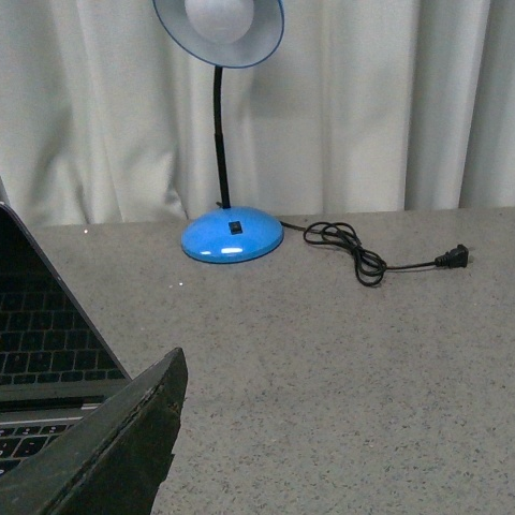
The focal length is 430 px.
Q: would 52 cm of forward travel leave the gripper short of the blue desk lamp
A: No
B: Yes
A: A
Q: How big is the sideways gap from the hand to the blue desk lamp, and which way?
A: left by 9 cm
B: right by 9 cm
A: A
